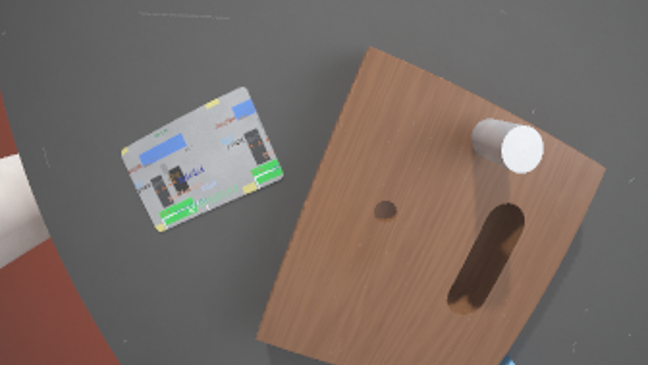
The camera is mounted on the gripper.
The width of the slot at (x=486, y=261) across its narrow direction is 24 mm.
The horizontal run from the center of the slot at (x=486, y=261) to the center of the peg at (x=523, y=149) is 65 mm.
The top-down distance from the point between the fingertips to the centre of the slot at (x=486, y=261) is 64 mm.
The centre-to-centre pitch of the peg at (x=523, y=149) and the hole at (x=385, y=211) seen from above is 62 mm.
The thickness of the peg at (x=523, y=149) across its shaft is 19 mm.
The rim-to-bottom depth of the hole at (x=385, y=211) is 5 mm.
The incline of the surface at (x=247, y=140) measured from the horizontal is 0°.
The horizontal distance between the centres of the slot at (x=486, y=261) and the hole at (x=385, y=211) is 62 mm.
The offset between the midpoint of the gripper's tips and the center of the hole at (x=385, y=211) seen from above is 47 mm.
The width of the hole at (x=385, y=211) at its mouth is 11 mm.
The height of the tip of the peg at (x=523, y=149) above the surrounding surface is 37 mm.
